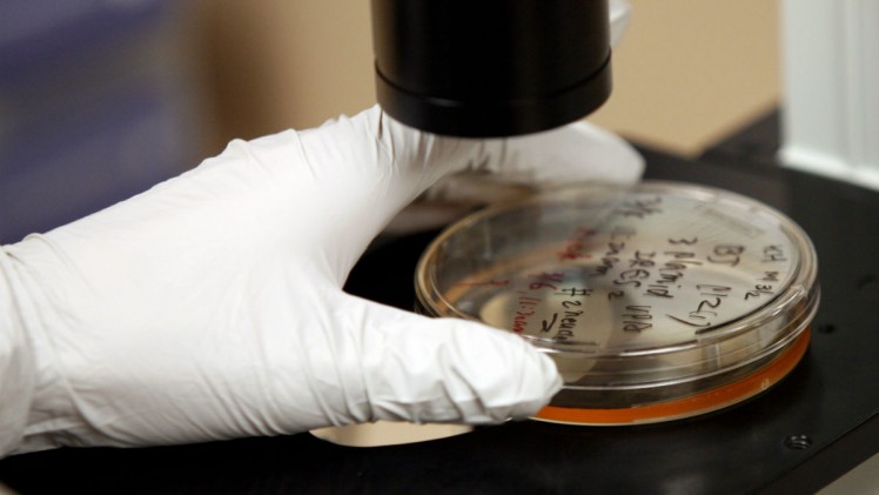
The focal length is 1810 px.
Work out how far the spot at pixel (535, 266) is from the camera's viewpoint. Give it in cm. Round it. About 46 centimeters
What distance is the petri dish located at (635, 294) from the camera at, in cm? Round it. About 44 centimeters
Check whether the distance from the camera to the spot at pixel (739, 397) is below 100 centimeters. Yes
